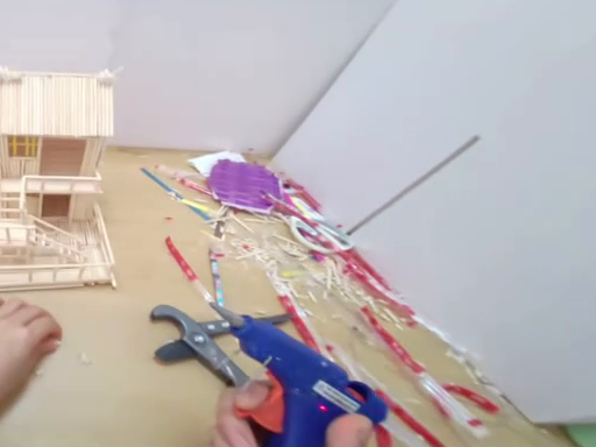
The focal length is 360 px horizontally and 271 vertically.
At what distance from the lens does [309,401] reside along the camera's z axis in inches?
11.12

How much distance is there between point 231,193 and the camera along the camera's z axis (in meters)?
0.71

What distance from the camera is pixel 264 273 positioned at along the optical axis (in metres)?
0.59

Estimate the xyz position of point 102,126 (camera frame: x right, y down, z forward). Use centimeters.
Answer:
(-19.2, -14.5, 38.9)

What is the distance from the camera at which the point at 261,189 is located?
0.75 meters

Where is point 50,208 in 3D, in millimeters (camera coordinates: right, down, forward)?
(-338, -14, 500)

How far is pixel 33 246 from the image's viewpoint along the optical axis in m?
0.38

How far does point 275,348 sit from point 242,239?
37.5 cm

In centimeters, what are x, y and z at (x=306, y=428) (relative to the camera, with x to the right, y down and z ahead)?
(0.0, 15.8, 28.1)

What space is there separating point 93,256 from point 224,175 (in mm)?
359

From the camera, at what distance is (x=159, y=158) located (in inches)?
28.64

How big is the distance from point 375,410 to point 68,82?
44.2 cm

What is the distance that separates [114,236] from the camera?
0.53 meters

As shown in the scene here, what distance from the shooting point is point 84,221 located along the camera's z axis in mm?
509

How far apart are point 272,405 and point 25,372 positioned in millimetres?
214

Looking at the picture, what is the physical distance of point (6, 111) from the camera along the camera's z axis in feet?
1.04
